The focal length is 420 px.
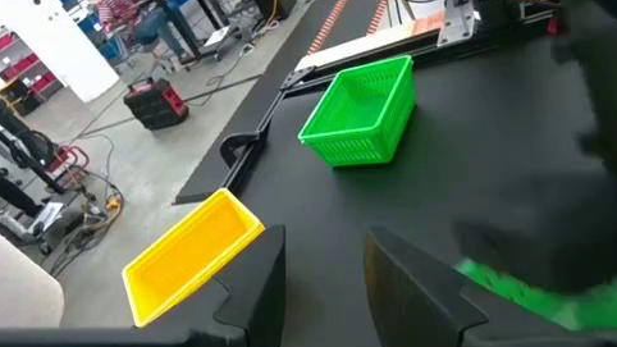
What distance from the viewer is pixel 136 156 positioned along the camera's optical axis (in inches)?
143.91

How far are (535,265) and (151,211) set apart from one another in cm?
284.6

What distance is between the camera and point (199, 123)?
3.586 m

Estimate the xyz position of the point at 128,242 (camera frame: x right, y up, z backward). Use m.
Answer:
(-1.154, -0.443, -2.598)

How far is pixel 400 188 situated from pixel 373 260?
411 millimetres

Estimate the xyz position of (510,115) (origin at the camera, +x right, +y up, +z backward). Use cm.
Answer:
(23.9, 6.9, -50.3)

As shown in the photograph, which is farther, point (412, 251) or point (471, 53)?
point (471, 53)

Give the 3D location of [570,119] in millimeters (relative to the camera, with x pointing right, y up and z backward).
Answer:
(280, 58, -455)

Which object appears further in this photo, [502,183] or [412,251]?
[502,183]

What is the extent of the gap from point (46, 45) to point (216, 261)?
5488mm

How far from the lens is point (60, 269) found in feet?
8.936

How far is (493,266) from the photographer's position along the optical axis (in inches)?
7.58

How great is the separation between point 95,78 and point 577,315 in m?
5.807

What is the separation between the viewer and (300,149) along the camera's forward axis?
0.672 m

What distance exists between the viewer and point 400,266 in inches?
3.17

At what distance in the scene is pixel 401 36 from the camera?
2.481 feet

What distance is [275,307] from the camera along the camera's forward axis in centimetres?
8.1

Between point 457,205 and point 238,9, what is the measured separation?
489.0cm

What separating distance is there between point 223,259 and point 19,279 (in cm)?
22.2

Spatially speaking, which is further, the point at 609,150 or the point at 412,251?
the point at 609,150

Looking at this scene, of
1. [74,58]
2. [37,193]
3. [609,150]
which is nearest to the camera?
[609,150]

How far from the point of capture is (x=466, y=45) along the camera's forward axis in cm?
62.9

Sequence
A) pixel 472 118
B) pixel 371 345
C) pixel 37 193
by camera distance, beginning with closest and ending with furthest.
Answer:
pixel 371 345 → pixel 472 118 → pixel 37 193
